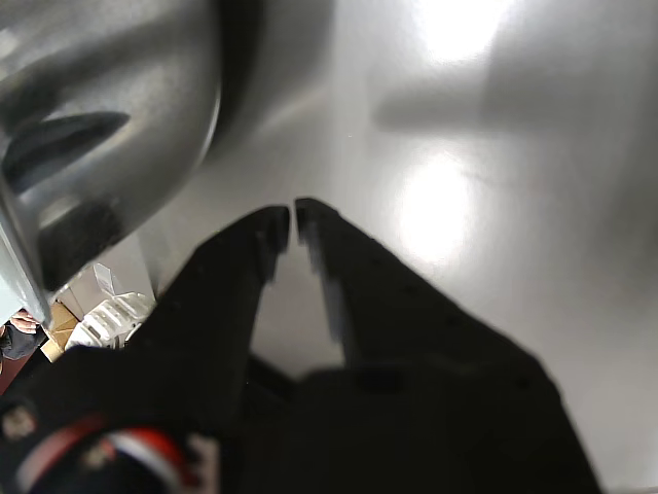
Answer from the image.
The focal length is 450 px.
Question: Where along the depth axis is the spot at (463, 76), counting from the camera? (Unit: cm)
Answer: around 10.7 centimetres

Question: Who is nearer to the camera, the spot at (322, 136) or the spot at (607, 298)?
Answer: the spot at (607, 298)

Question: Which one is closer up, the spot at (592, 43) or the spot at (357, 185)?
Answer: the spot at (592, 43)

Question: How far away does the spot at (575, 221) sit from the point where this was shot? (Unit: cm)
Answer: around 11.2 centimetres

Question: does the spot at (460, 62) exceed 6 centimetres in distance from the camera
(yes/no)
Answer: yes

